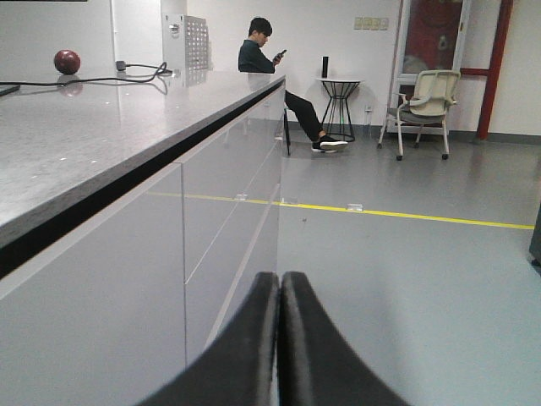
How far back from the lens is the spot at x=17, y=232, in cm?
It's roughly 29.1 centimeters from the lens.
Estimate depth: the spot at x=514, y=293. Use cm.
Roughly 194.8 centimeters from the viewpoint.
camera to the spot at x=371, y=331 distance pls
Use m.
Close to 1.656 meters.
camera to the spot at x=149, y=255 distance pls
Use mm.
Maybe 514 millimeters.
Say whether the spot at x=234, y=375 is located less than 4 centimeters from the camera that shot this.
no
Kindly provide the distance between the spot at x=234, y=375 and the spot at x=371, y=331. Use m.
The distance is about 1.735 meters.
